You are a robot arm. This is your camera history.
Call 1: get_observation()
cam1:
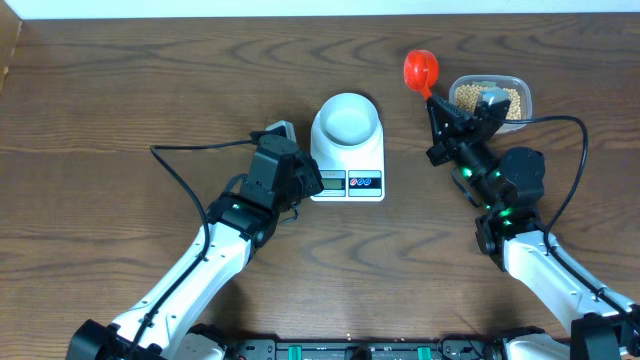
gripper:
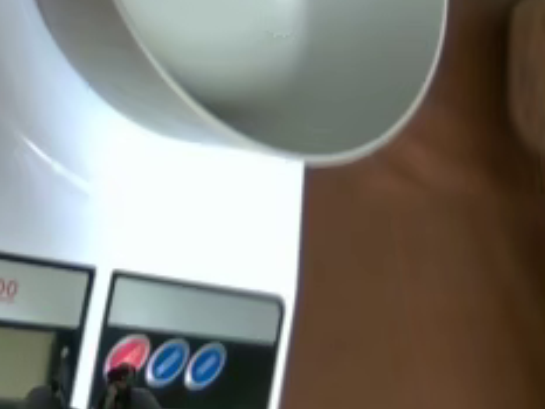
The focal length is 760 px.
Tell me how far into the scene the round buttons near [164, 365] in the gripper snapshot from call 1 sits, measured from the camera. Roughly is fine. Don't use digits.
twenty-three centimetres

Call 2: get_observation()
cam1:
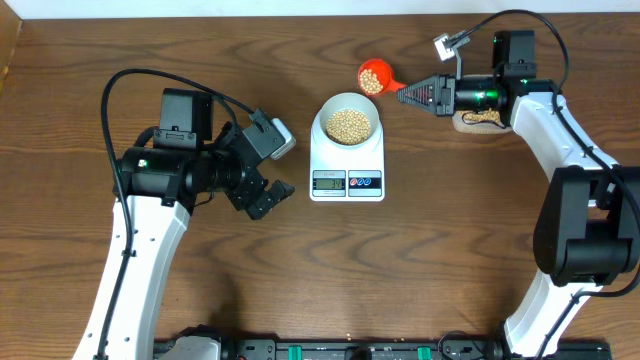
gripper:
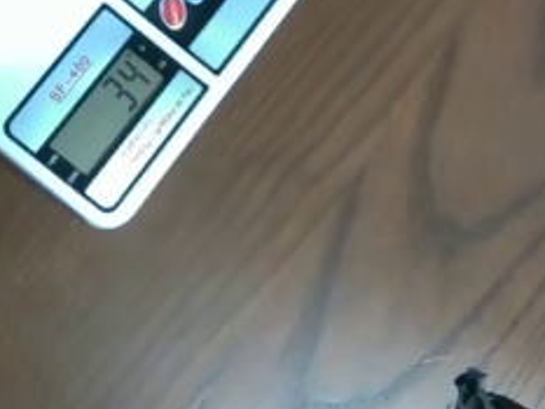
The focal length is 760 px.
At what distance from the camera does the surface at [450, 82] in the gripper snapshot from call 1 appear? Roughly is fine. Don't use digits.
thirty-eight centimetres

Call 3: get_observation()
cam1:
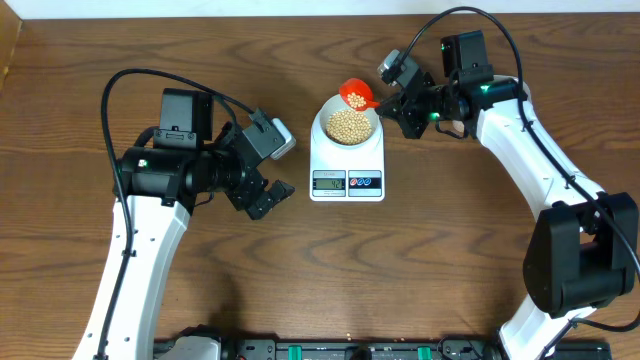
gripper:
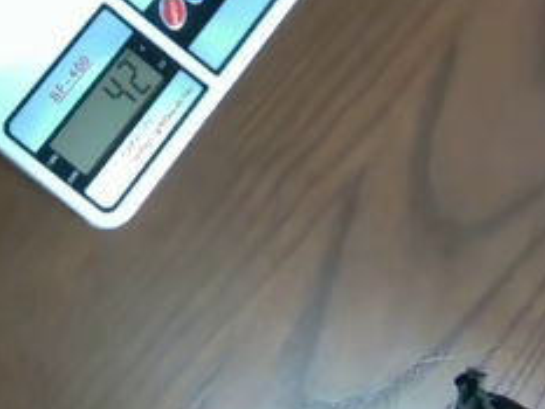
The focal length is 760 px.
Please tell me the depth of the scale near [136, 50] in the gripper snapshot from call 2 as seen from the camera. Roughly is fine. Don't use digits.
thirty centimetres

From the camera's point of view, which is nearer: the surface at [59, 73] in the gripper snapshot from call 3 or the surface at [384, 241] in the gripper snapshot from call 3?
the surface at [59, 73] in the gripper snapshot from call 3

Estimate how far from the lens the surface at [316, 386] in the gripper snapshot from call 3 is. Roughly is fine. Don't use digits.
thirty-two centimetres

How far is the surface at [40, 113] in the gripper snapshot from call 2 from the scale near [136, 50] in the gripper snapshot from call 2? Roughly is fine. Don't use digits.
five centimetres

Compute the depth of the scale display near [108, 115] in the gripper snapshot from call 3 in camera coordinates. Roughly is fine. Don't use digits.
thirty centimetres

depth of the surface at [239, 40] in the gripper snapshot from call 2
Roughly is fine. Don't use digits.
thirty-two centimetres

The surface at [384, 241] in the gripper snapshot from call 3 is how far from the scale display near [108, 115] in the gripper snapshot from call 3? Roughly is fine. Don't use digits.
thirteen centimetres

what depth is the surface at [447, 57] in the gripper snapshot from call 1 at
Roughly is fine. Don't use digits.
thirty-eight centimetres

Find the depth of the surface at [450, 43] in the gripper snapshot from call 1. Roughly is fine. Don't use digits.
thirty-eight centimetres

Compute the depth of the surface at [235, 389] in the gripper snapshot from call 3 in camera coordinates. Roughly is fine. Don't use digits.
thirty-two centimetres

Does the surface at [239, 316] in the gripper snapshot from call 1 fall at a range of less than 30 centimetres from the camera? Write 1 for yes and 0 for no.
1

